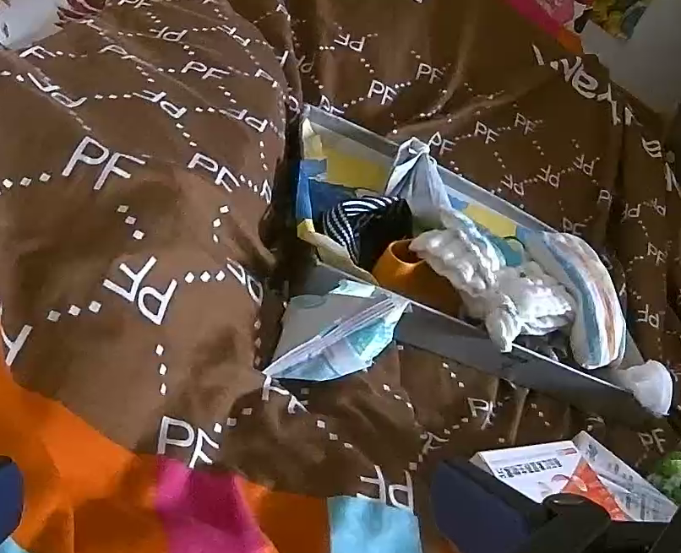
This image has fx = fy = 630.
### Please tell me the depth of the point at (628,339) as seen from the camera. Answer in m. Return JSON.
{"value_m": 0.579}

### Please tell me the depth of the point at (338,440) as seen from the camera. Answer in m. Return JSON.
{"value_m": 0.310}

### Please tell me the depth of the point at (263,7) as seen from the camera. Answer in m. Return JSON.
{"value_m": 0.690}

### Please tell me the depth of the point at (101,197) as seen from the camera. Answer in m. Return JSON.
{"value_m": 0.278}

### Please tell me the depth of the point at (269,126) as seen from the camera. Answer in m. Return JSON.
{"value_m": 0.462}

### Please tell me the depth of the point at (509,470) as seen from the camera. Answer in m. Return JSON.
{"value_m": 0.316}

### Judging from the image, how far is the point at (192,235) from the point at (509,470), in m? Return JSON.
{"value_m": 0.204}

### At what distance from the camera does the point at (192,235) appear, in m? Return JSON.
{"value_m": 0.304}

